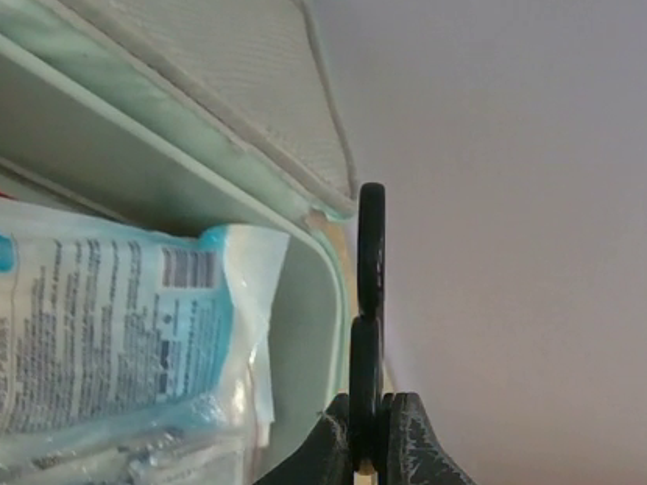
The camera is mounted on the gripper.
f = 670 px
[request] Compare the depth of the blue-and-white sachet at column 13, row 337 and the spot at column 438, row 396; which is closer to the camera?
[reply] blue-and-white sachet at column 13, row 337
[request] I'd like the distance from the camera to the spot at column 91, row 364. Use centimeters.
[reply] 25.5
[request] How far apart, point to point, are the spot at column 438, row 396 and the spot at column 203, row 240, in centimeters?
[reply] 32.5
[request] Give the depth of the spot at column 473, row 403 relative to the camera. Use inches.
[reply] 21.2
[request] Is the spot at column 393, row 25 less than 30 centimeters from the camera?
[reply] No
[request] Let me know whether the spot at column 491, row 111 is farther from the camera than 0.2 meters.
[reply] Yes
